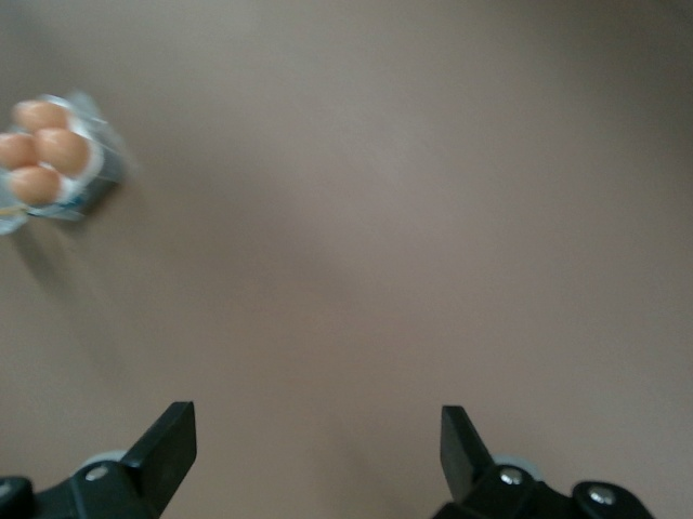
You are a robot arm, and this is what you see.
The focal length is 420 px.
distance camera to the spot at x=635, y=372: 30.1 centimeters
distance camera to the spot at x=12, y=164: 39.8 centimeters
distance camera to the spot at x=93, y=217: 43.0 centimeters
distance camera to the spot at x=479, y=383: 32.6 centimeters
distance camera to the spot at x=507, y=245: 33.0 centimeters
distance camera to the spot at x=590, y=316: 31.1 centimeters
